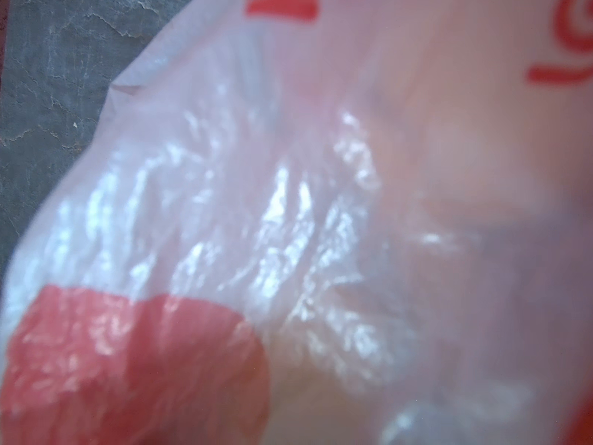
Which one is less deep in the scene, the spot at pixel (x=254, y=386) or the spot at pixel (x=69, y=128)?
The spot at pixel (x=254, y=386).
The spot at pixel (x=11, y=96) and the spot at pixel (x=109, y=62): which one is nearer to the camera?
The spot at pixel (x=109, y=62).
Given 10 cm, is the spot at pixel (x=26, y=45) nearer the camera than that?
Nope.
